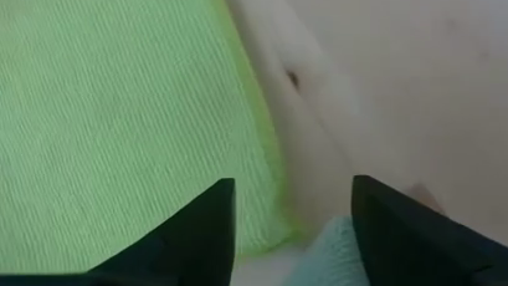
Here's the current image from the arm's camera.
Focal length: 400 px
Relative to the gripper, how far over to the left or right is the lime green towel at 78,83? 81 mm left
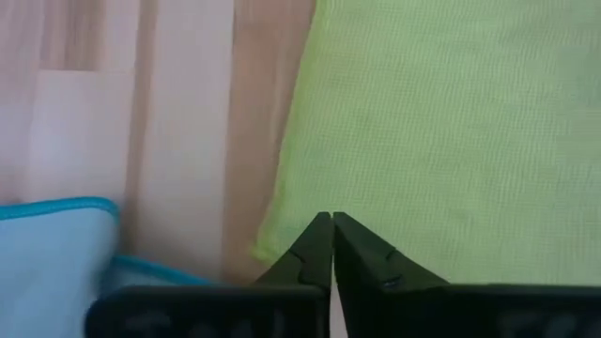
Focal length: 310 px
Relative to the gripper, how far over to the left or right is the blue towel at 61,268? 106 mm left
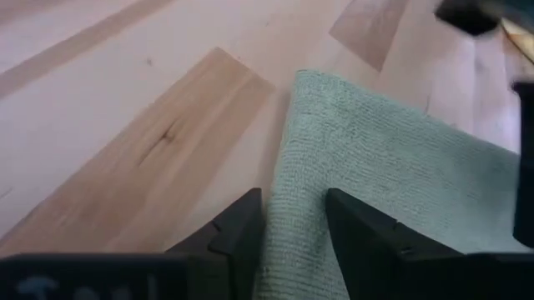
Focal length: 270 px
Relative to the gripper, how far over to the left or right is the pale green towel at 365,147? 39 mm right
